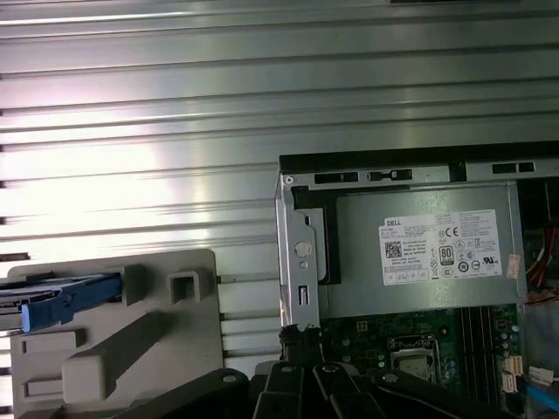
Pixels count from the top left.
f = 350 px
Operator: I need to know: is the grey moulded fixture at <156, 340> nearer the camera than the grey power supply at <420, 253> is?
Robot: no
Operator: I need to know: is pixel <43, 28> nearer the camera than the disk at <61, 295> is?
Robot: no
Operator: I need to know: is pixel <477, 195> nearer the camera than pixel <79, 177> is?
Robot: yes
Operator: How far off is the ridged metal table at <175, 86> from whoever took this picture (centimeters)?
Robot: 38.1 cm
